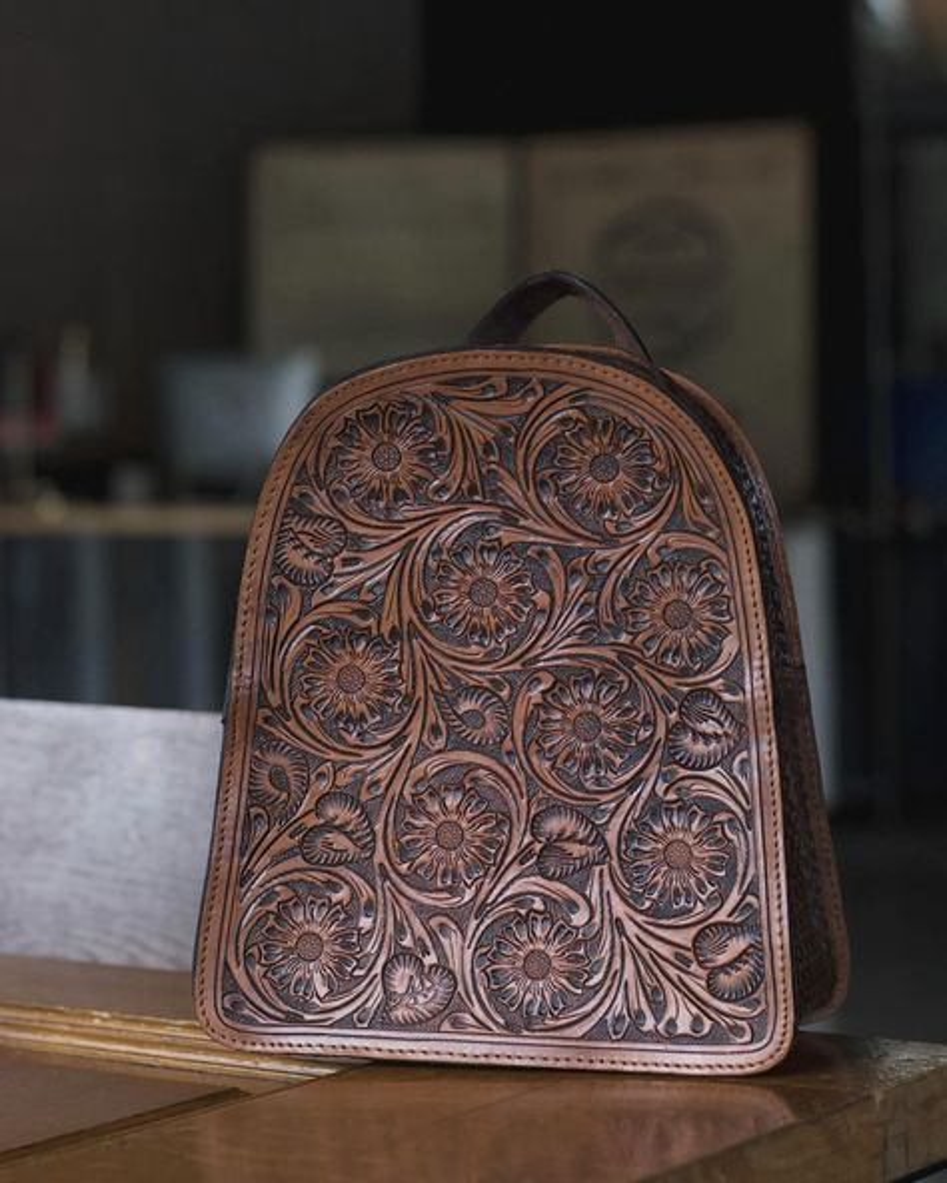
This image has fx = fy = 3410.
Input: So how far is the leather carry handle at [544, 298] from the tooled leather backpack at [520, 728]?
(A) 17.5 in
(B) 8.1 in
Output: B
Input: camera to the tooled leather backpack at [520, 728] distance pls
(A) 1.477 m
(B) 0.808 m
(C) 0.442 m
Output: A
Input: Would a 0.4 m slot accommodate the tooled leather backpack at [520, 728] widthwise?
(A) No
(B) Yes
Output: B
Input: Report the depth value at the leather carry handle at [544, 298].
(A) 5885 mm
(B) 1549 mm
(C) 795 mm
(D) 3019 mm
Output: B
